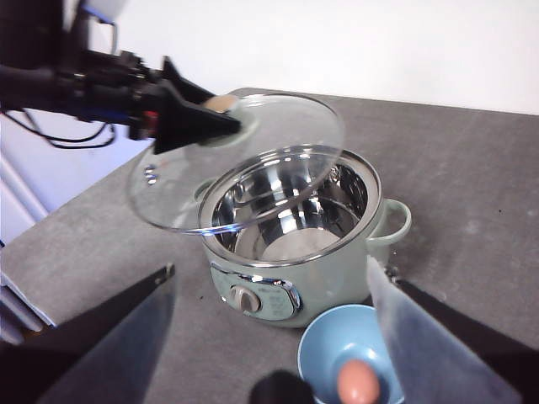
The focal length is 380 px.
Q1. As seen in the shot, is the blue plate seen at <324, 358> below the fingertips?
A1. Yes

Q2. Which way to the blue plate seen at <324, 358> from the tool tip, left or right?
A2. Right

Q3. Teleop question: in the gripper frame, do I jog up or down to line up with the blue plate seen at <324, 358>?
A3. Down

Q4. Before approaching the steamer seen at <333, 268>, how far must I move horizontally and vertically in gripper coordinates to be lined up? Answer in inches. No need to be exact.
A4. Right by 2 inches / down by 6 inches

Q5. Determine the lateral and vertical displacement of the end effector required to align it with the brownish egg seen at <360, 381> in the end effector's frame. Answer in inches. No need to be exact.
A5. Right by 3 inches / down by 9 inches

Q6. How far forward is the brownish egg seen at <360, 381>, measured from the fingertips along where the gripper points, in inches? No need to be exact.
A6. 7 inches

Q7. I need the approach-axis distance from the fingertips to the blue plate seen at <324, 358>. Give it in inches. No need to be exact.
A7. 9 inches

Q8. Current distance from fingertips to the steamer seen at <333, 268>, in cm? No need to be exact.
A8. 28 centimetres

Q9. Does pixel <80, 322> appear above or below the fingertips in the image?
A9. Below

